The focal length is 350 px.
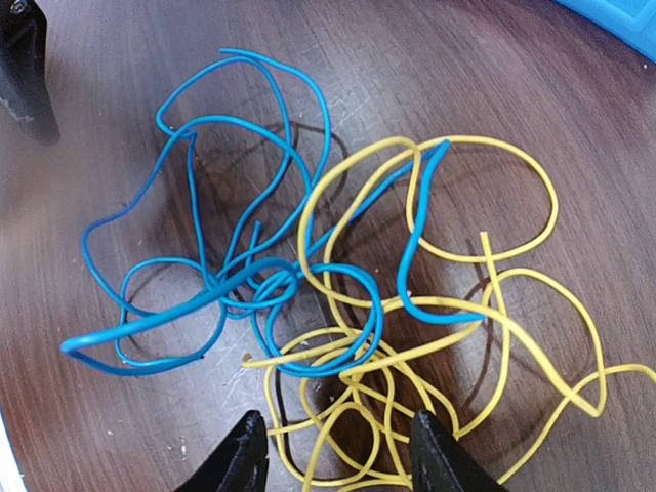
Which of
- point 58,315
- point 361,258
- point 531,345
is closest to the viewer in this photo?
point 531,345

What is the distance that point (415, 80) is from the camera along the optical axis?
4.85 inches

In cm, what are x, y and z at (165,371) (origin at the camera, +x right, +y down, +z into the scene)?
(-6.9, 5.3, 12.6)

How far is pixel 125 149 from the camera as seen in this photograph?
155 mm

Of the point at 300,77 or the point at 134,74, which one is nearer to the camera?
the point at 300,77

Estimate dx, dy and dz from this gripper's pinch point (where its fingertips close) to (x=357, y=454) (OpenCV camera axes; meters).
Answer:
(0.007, 0.019, 0.014)

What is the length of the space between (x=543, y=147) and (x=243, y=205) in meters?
0.12

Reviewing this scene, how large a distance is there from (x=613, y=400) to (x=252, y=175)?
0.529ft

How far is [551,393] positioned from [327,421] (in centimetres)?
7.7

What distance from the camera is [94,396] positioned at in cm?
13.7

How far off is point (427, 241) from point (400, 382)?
0.157 feet

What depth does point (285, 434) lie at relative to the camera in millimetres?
113

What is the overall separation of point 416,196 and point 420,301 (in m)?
0.04

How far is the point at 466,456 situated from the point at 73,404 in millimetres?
194

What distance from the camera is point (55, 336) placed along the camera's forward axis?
150 millimetres

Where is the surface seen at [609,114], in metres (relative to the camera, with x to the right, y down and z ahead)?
(0.111, -0.052, 0.102)

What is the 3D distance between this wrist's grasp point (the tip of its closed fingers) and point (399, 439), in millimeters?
23

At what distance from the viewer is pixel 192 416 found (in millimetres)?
122

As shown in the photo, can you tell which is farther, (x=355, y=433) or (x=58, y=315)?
(x=58, y=315)

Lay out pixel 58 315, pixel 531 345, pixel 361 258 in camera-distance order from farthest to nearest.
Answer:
pixel 58 315, pixel 361 258, pixel 531 345

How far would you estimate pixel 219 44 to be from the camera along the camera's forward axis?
152 millimetres

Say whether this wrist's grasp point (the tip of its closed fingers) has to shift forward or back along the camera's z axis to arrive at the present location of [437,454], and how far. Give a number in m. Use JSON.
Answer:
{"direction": "back", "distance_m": 0.024}

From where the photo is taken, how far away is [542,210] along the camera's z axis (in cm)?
10.4

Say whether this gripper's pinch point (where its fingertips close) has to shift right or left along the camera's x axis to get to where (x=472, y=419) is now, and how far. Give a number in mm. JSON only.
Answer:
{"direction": "right", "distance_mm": 44}

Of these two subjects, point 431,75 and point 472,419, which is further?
point 431,75

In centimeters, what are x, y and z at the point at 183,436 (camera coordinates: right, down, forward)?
(-6.3, 8.1, 12.2)

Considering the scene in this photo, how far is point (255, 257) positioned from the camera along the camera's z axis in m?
0.13
